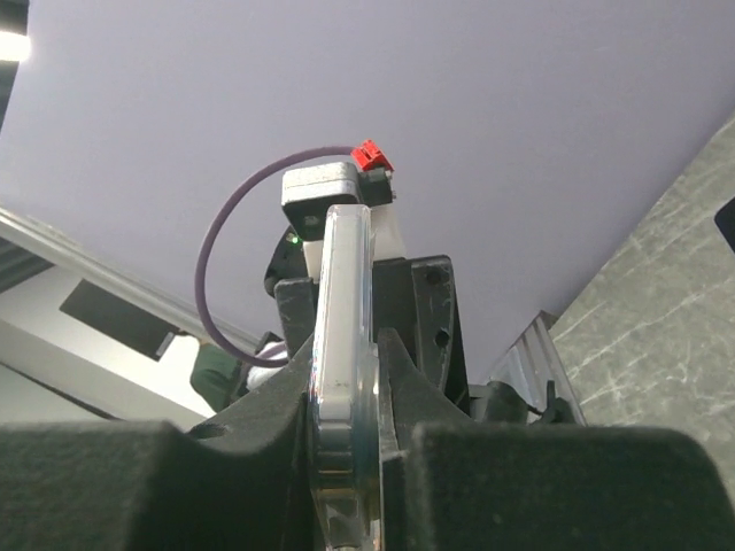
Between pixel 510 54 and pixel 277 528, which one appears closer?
pixel 277 528

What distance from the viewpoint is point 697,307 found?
492mm

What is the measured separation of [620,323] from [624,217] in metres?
0.189

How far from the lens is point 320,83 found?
0.680m

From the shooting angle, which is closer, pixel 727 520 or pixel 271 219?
pixel 727 520

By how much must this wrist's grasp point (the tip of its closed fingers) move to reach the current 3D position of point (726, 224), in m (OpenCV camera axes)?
(0.372, -0.070, 0.351)

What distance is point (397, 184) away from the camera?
0.726 m

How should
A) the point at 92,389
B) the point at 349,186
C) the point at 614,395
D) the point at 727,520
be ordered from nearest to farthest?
the point at 727,520 < the point at 349,186 < the point at 614,395 < the point at 92,389

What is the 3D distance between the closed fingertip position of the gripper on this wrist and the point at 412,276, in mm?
125

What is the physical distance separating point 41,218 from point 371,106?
0.571 metres

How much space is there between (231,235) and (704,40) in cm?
70.0

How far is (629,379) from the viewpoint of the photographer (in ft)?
1.748

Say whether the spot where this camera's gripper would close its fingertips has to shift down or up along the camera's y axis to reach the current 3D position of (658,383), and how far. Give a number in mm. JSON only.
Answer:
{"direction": "down", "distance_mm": 91}

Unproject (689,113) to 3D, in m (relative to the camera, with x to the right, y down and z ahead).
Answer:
(0.423, -0.213, 0.638)

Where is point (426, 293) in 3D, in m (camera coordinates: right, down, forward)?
(0.032, 0.010, 0.266)

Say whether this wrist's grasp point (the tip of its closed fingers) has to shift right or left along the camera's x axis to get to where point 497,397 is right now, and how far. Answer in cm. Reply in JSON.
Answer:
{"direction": "right", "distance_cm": 13.7}

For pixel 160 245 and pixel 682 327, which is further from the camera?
pixel 160 245

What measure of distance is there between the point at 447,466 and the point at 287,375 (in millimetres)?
73

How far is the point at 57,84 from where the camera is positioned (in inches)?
28.53

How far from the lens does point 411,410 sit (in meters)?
0.083

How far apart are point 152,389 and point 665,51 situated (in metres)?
3.290

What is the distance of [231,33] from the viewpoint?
668 mm

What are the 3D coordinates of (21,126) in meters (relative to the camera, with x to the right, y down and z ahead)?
(-0.525, -0.225, 0.758)

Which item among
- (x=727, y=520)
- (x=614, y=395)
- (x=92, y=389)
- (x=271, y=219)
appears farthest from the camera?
(x=92, y=389)

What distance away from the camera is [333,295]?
0.111 metres

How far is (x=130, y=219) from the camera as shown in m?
0.799

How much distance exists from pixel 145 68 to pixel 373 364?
0.744 metres
